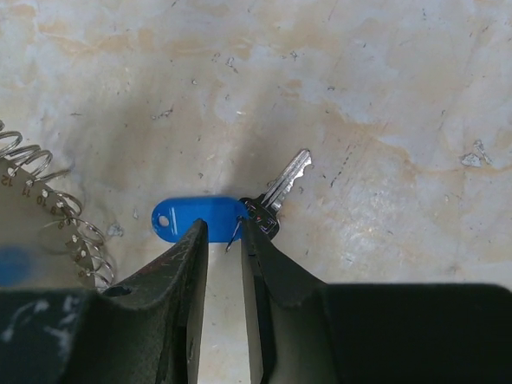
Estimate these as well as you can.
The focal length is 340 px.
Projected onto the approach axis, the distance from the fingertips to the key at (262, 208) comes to 1.2 cm.
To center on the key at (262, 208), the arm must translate right.
